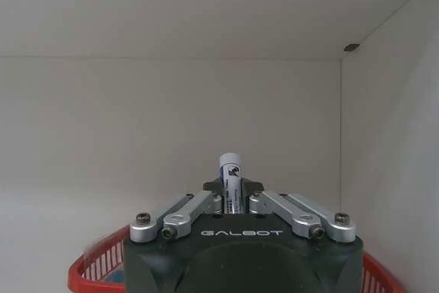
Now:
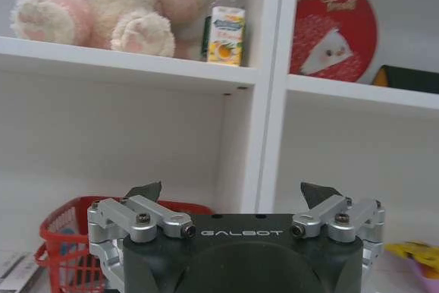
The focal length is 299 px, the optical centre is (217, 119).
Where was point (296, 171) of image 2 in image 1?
out of view
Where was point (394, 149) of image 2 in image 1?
out of view
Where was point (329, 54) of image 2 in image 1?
out of view
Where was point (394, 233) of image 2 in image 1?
out of view
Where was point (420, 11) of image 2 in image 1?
out of view
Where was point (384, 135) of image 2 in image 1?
out of view
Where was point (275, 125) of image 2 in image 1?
out of view
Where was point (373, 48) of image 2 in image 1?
out of view
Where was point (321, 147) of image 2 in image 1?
out of view
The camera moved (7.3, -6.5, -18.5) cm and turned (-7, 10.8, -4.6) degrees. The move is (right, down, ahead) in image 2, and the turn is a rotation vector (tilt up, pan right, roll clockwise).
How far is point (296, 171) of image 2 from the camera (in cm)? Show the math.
Same point in image 1: out of view, so can't triangulate
Depth by eye ≈ 60.2 cm
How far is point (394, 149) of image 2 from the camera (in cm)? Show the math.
Same point in image 1: out of view, so can't triangulate
Depth by eye ≈ 62.1 cm
